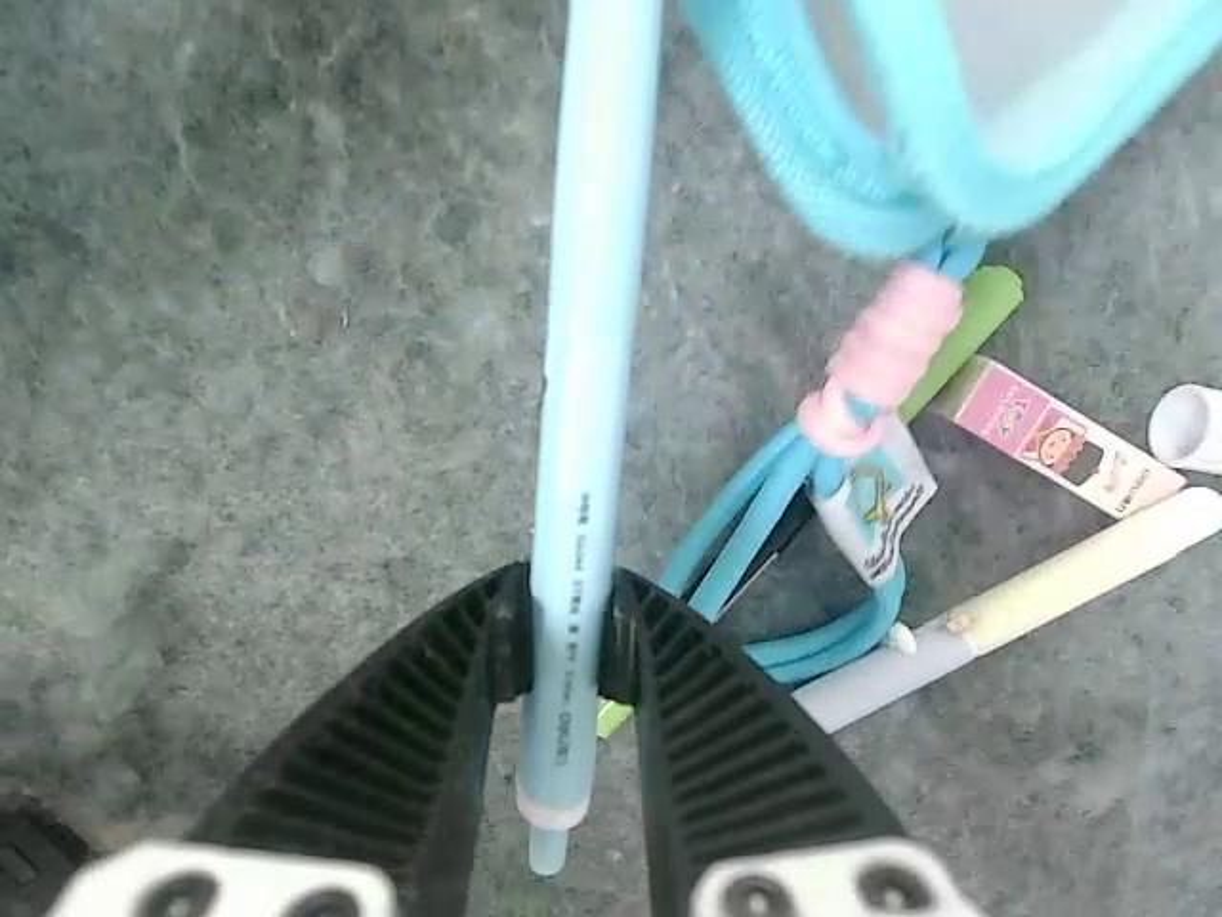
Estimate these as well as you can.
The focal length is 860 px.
(1) Which of the light blue pen @ [608, 94] or the pink packet @ [986, 400] has the larger y coordinate if y increases downward in the image?
Solution: The pink packet
(2) To start with the rightmost of the two items in the image, which should the arm pick up, the light blue pen @ [608, 94] or the pink packet @ [986, 400]?
Solution: The pink packet
(3) If the light blue pen @ [608, 94] is ranked as more distant from the camera than the pink packet @ [986, 400], is that ranking wrong or correct?
Solution: Wrong
(4) Which way does the pink packet @ [986, 400] slide in the picture if it's pulled away from the light blue pen @ [608, 94], right or left?
Solution: Right
(5) A laser rangefinder at the camera fires one pulse that strikes both the light blue pen @ [608, 94] and the pink packet @ [986, 400]. Does the reflection off the light blue pen @ [608, 94] come back earlier?
Solution: Yes
(6) With y measured upward from the image's bottom edge, is the y of the light blue pen @ [608, 94] greater than the y of the pink packet @ [986, 400]?
Solution: Yes
